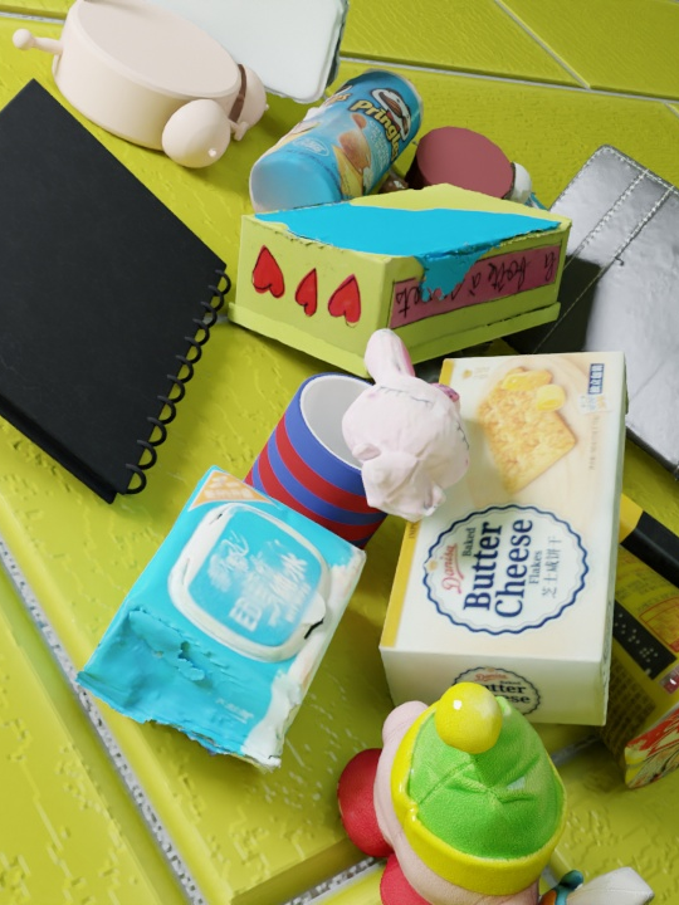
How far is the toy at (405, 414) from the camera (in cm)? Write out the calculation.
Endpoints: (392, 330), (392, 515)
Real size ≈ 9.0 cm
Size in pixels = 515 - 330 = 185 px
Focal length ≈ 1150 px
Depth = focal length × real size / size in pixels = 1150 × 9.0 / 185 = 55.9 cm
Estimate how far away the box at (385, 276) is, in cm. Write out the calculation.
Endpoints: (229, 309), (565, 255)
Real size ≈ 22.4 cm
Size in pixels = √((565 - 229)² + (309 - 255)²) = 340 px
Depth = focal length × real size / size in pixels = 1150 × 22.4 / 340 = 75.8 cm
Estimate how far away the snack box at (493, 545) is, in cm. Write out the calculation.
Endpoints: (559, 354), (533, 722)
Real size ≈ 19.1 cm
Size in pixels = √((559 - 533)² + (722 - 354)²) = 369 px
Depth = focal length × real size / size in pixels = 1150 × 19.1 / 369 = 59.5 cm
